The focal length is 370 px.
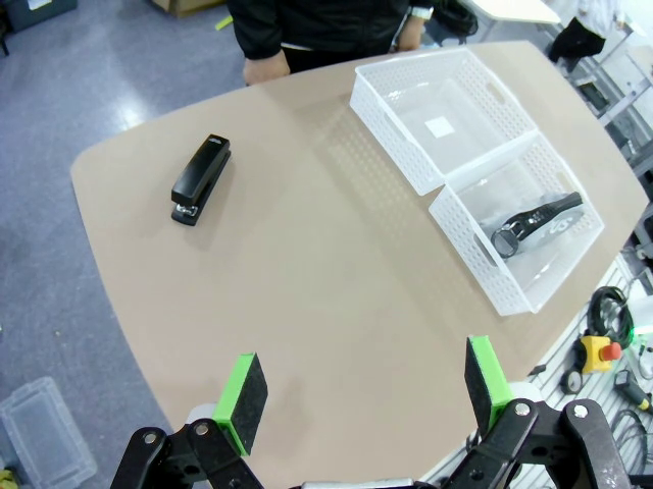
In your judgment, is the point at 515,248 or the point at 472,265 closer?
the point at 515,248

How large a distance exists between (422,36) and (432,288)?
4.881 ft

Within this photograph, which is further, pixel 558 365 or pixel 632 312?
pixel 632 312

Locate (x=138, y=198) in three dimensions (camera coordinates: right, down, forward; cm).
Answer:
(-24.3, -6.7, 43.1)

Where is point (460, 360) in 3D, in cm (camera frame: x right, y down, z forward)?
(17.7, 14.7, 45.6)

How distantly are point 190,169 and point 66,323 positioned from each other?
114.8 centimetres

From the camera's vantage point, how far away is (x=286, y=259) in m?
0.450

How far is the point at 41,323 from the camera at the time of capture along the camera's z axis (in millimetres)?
1092

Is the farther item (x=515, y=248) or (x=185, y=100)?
(x=185, y=100)

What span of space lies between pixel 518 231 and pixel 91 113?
1851mm

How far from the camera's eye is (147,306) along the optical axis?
38.7cm

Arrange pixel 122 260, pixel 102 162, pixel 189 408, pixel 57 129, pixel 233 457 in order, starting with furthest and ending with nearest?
pixel 57 129 → pixel 102 162 → pixel 122 260 → pixel 189 408 → pixel 233 457

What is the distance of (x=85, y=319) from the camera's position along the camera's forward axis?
1.153m

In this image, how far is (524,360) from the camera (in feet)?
1.573

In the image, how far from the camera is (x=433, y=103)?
62.3cm

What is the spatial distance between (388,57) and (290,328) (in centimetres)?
54.7

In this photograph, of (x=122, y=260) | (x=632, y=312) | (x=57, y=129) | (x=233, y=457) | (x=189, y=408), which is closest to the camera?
(x=233, y=457)

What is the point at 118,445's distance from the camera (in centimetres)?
101.4

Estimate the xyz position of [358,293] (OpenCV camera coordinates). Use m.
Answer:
(0.039, 0.055, 0.456)

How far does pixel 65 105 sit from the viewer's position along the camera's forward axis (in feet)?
4.742

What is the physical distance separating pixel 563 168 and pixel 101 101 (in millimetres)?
1911

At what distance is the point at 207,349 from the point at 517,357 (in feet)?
1.396

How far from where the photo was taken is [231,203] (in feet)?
1.507
